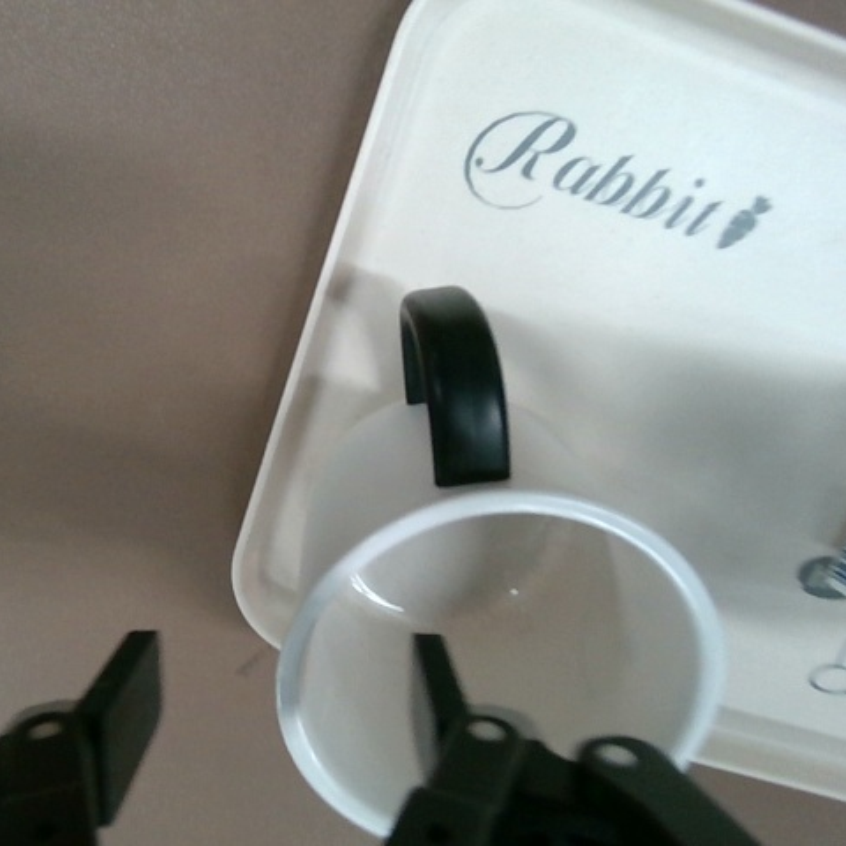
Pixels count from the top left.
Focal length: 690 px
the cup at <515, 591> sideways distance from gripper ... Right: 7.4 centimeters.
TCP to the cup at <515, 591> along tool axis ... 6.6 centimeters.
